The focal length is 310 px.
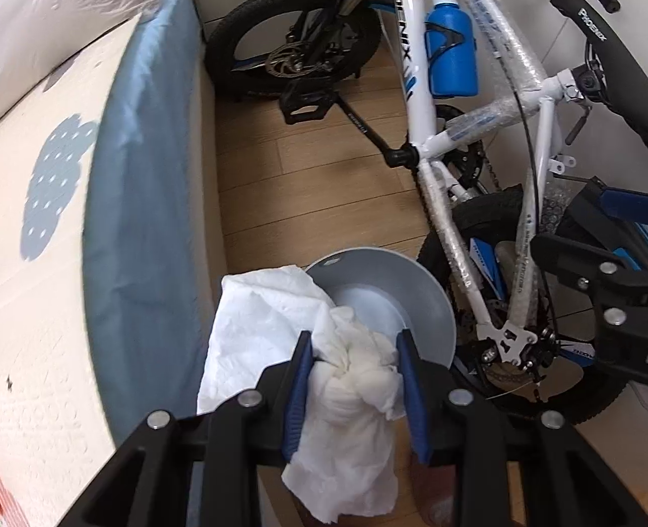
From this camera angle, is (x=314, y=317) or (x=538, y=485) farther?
(x=314, y=317)

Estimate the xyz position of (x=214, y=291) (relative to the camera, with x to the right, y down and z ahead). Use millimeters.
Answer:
(-157, 40, 422)

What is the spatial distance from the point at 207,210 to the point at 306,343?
0.433 m

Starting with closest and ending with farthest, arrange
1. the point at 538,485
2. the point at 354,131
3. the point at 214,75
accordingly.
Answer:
the point at 538,485 → the point at 214,75 → the point at 354,131

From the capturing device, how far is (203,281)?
0.376 meters

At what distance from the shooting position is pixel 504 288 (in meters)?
0.409

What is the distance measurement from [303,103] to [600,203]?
0.420 m

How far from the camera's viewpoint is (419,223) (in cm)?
69.3

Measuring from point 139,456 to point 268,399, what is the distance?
0.131 feet

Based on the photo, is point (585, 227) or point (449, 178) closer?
point (585, 227)

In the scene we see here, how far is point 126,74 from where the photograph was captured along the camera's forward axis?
24.5cm

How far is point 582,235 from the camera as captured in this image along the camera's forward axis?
250 mm

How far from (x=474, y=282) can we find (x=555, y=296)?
16.6 centimetres

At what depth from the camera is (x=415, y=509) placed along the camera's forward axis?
1.638 ft

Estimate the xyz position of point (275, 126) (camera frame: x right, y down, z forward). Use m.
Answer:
(-0.138, -0.372, 0.781)

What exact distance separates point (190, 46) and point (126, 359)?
21.55 inches

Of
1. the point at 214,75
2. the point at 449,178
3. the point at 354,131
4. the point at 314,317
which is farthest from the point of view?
the point at 354,131

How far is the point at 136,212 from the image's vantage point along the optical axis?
0.781 ft

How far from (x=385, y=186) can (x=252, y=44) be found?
48.5 centimetres

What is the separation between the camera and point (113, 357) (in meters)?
0.164

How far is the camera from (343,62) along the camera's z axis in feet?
2.239

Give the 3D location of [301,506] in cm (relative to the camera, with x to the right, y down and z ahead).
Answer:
(-6.5, 51.8, 51.2)
